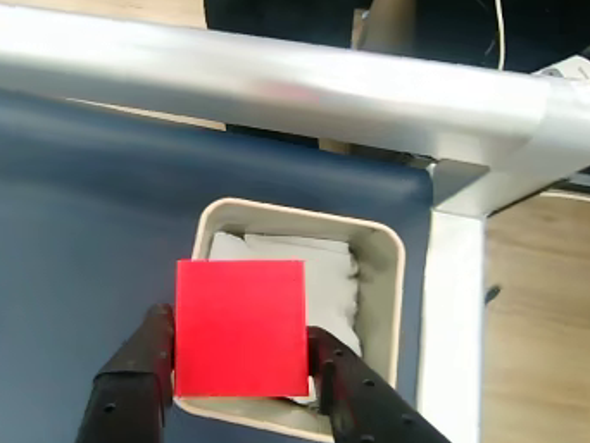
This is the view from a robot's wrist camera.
[request] Would you say the spot at pixel (520, 49) is behind the spot at pixel (437, 336), depth-wise, from the camera's view?
[reply] yes
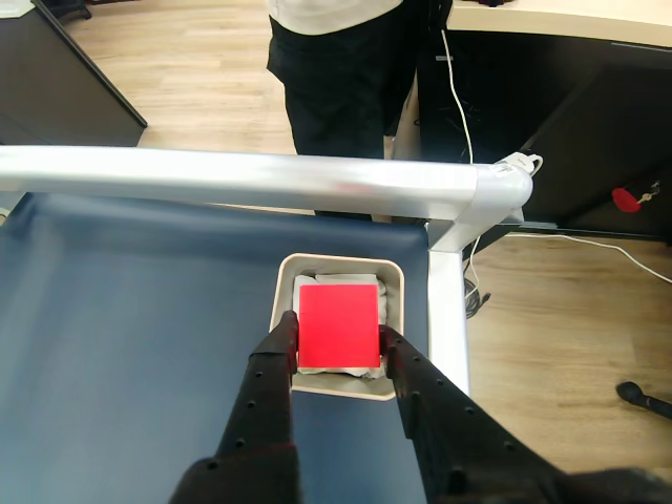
[request] Would you say the silver rail at (264, 179) is behind the red cube at (338, 327), depth-wise, from the camera's view?
[reply] yes
